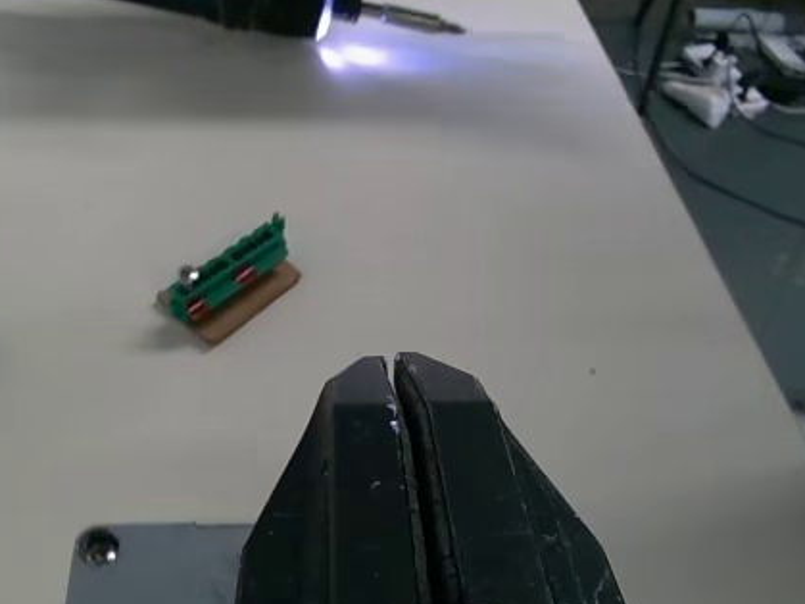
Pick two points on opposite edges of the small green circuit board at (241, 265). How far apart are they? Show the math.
Actual span ≈ 4.5 cm
Endpoints: (171, 314), (283, 237)
Apparent span = √((283 - 171)² + (314 - 237)²) = 136 px
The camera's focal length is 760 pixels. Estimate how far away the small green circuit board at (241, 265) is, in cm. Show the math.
Depth = focal length · actual span / apparent span = 760 · 4.5 / 136 = 25.1 cm
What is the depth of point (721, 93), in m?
1.47
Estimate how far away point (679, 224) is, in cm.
30.9
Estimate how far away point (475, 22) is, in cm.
40.6
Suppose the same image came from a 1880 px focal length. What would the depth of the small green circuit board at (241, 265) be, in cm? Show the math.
Depth = focal length · actual span / apparent span = 1880 · 4.5 / 136 = 62.2 cm
